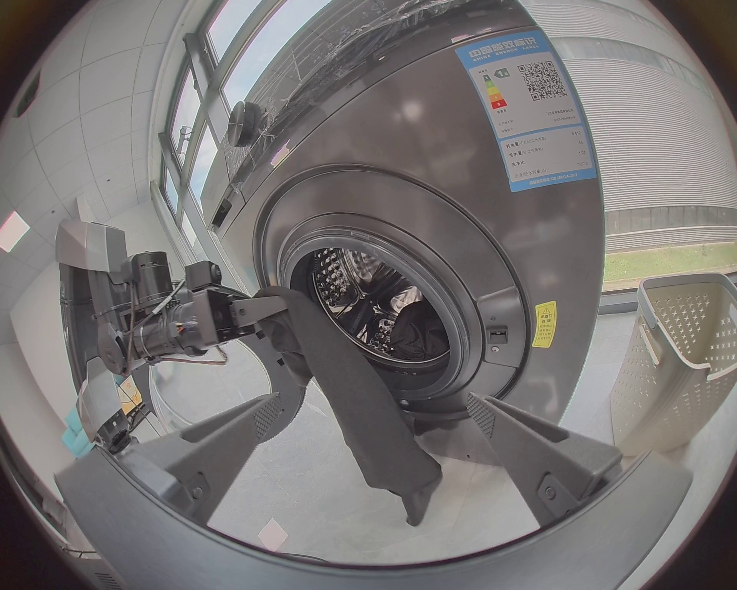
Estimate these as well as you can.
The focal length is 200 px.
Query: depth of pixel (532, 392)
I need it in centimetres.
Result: 18.7
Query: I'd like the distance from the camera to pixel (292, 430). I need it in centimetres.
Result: 70.9
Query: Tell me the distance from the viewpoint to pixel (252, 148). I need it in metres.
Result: 0.184
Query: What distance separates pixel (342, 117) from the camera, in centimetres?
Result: 13.2
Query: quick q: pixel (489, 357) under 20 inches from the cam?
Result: Yes
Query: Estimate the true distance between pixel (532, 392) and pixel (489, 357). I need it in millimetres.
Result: 81
